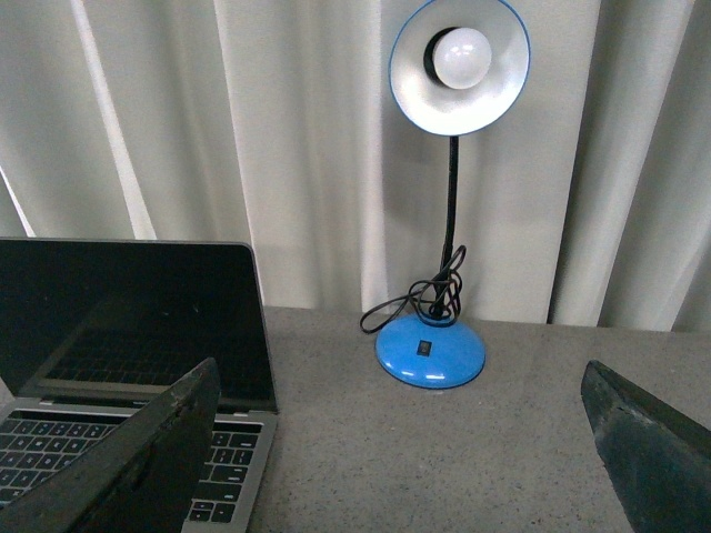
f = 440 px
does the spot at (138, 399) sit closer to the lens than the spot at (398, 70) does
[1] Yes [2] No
[2]

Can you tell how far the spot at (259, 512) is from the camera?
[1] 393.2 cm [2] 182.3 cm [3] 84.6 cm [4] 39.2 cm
[4]

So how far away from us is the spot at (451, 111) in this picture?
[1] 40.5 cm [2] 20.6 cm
[1]

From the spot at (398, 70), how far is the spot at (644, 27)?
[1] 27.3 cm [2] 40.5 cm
[1]

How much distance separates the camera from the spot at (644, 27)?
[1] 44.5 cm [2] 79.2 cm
[1]

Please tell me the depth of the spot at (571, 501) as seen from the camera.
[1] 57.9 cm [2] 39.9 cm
[2]

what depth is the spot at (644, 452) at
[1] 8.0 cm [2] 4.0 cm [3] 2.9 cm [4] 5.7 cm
[1]

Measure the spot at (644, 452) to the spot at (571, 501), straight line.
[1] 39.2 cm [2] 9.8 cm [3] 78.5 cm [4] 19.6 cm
[1]

